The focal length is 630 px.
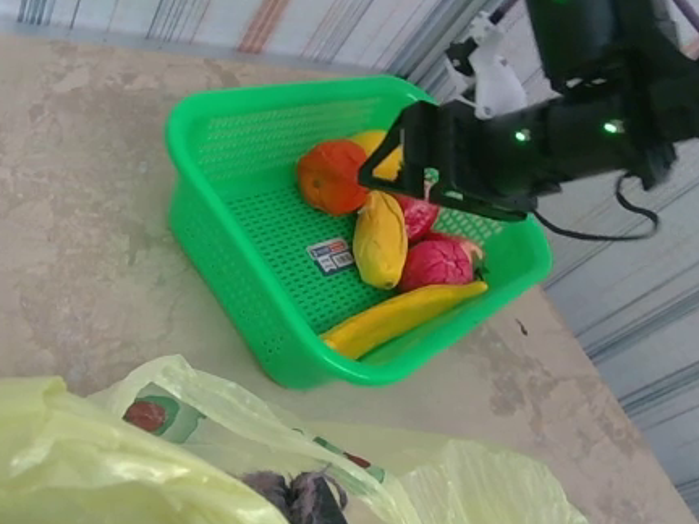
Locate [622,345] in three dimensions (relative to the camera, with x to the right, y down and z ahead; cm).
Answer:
(33.8, 10.5, 82.1)

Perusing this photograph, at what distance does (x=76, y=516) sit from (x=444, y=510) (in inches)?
7.70

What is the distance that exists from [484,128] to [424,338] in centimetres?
15.9

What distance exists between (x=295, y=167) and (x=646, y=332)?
483 mm

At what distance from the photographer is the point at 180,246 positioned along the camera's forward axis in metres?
0.514

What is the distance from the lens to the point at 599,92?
15.19 inches

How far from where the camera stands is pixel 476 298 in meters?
0.576

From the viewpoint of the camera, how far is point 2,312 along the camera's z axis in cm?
39.2

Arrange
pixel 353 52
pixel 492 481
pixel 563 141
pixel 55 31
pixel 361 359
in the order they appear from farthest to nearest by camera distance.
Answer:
pixel 353 52 → pixel 55 31 → pixel 361 359 → pixel 563 141 → pixel 492 481

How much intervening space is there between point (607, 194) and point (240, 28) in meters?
0.493

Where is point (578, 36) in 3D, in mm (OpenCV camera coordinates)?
(133, -132, 390)

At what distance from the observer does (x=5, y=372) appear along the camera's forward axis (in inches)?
14.62

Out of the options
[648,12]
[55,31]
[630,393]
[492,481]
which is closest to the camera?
[492,481]

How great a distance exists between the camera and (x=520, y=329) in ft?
2.419

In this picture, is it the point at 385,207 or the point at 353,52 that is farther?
the point at 353,52

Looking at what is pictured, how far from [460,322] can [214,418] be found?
0.309 metres

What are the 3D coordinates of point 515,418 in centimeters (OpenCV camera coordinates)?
(16.3, 15.6, 64.0)

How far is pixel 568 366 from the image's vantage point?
750mm

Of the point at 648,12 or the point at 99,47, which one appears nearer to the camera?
the point at 648,12

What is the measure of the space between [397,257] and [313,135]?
5.76 inches

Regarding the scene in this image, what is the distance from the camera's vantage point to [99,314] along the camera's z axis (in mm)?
434

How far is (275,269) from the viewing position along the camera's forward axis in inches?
22.07

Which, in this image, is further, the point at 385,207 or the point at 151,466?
the point at 385,207
